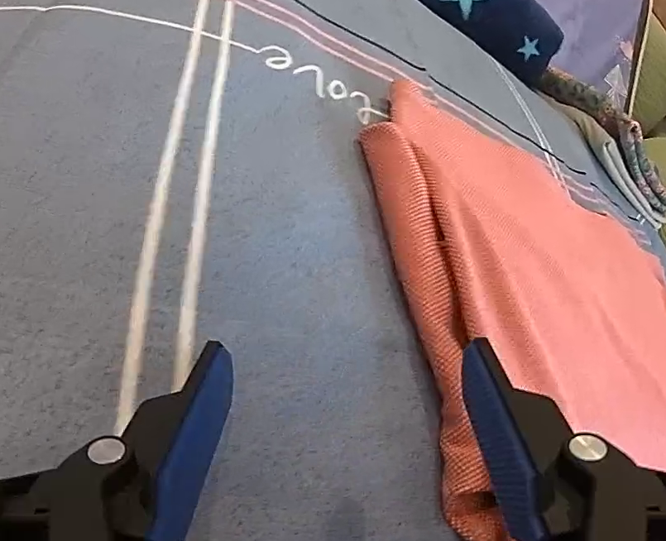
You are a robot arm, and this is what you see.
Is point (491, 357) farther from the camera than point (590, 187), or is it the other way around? point (590, 187)
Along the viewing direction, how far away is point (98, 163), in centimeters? 14.3cm
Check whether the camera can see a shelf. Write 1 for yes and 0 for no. 0
